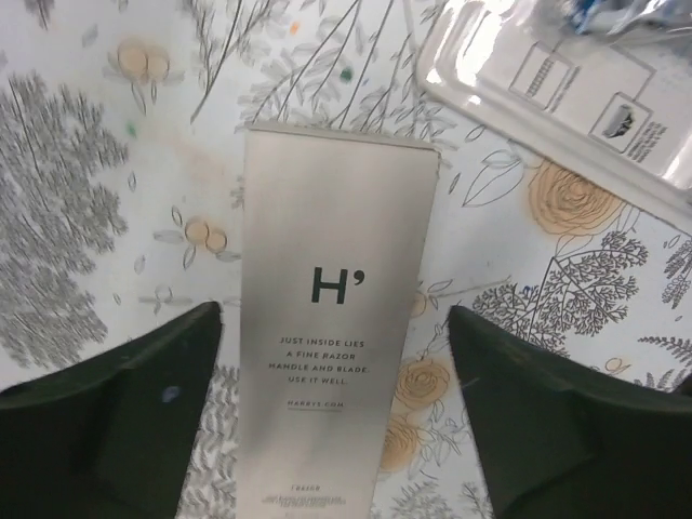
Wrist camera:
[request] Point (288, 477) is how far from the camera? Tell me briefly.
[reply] About 6.5 inches.
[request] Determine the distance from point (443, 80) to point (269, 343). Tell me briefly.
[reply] Best guess: 4.1 inches.
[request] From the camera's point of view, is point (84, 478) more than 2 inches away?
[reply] yes
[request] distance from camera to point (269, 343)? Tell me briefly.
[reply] It's 5.5 inches away.
